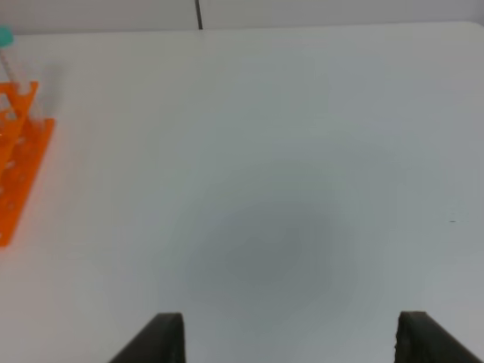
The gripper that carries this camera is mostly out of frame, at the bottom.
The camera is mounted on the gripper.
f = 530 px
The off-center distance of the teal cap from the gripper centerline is 21.9 cm to the left.
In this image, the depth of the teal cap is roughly 45.3 cm.
